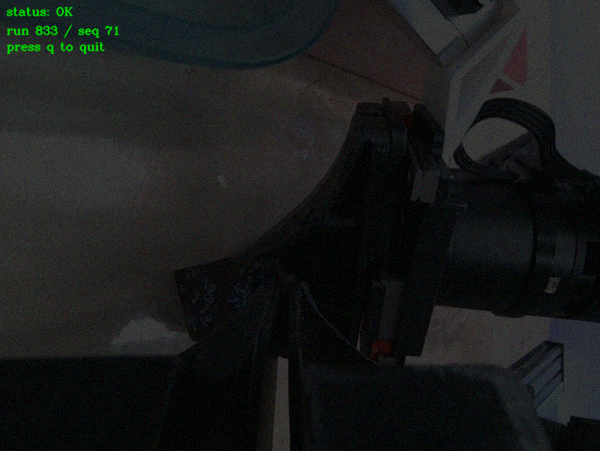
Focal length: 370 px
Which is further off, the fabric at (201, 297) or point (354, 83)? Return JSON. {"estimate": "point (354, 83)"}
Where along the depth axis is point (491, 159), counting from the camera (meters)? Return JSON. {"estimate_m": 0.463}
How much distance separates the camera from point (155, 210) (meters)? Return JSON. {"estimate_m": 0.183}
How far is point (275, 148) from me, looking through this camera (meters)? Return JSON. {"estimate_m": 0.234}
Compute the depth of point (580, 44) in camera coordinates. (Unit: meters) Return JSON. {"estimate_m": 0.662}
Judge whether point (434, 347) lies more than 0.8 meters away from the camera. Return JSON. {"estimate": false}
